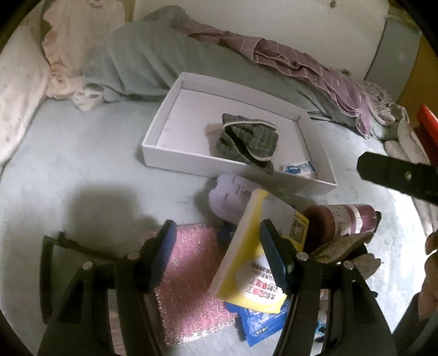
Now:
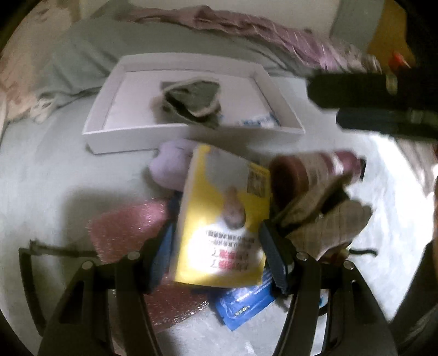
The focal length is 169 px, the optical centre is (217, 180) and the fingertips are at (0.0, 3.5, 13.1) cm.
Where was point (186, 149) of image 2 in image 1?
[241, 187]
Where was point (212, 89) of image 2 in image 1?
[275, 139]
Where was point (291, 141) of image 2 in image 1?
[325, 193]
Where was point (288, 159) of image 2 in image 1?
[320, 209]
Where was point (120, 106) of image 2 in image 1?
[175, 124]
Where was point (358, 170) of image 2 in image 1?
[373, 224]
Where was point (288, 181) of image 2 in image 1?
[319, 230]
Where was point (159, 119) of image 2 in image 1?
[215, 148]
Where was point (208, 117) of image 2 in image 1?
[267, 163]
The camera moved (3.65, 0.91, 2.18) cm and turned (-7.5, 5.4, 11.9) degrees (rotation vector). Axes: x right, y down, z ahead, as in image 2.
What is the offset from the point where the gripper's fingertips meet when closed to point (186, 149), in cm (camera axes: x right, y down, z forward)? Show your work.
Match in image 1: (241, 187)
Lens distortion: small
Without the rotation = (241, 187) rotated by (7.5, -5.4, -11.9) degrees = (224, 162)
Parallax in x = 224 - 186 = 38 px
Pixels from centre = 224 - 217 = 7 px
Depth = (focal length * move right - pixels from centre * move ahead) / parallax = (169 * 3.65 - 7 * 2.18) / 38 = (616.85 - 15.26) / 38 = 601.59 / 38 = 15.8 cm
Right of the camera = (x - centre x) * depth / focal length = (186 - 217) * 15.8 / 169 = -2.9 cm
Down from the camera = (y - centre y) * depth / focal length = (149 - 180) * 15.8 / 169 = -2.9 cm
Offset = (right, down, depth) - fingertips = (-2.9, -2.9, 15.8) - (0.0, 3.5, 13.1) = (-2.9, -6.4, 2.7) cm
Between the fingers? no
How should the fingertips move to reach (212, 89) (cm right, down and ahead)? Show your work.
Match in image 1: (275, 139)
Lens distortion: too large to triangulate
Estimated depth ≈ 15.0 cm
Right of the camera ≈ -0.4 cm
Down from the camera ≈ -9.0 cm
Offset = (right, down, depth) - fingertips = (-0.4, -9.0, 15.0) - (0.0, 3.5, 13.1) = (-0.4, -12.5, 1.9) cm
Between the fingers? no
